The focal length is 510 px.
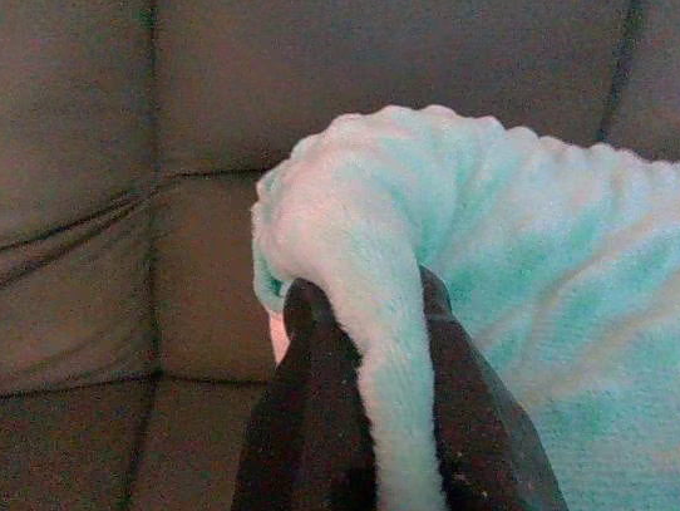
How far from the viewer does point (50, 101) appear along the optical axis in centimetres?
43.6

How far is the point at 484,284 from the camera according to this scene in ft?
0.365

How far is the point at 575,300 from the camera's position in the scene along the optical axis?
0.349 ft

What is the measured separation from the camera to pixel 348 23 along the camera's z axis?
473mm

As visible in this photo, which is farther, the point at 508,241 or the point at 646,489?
the point at 508,241

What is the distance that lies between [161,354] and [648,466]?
20.71 inches

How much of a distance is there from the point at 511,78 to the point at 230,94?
28.6 centimetres

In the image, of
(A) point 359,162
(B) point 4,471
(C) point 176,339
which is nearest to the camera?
(A) point 359,162

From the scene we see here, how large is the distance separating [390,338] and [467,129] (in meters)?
0.081

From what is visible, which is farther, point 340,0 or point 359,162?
point 340,0

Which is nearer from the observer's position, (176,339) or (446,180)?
(446,180)

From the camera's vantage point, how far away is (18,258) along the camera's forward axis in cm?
46.3

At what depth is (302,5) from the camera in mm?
464

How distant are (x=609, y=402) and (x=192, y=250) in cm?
48.8

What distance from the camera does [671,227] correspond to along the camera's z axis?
11.3 cm

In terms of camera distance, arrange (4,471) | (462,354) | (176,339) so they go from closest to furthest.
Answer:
(462,354) < (4,471) < (176,339)

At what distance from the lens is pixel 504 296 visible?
11.0 centimetres

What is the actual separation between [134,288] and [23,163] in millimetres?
153

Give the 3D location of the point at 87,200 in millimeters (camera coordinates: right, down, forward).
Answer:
(-241, -52, 479)

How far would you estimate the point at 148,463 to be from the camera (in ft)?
1.483

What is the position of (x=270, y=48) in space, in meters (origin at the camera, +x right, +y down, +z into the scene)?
(-0.065, -0.194, 0.473)

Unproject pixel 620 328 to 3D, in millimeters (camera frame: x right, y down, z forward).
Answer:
(55, 14, 98)

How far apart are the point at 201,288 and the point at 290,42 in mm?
260
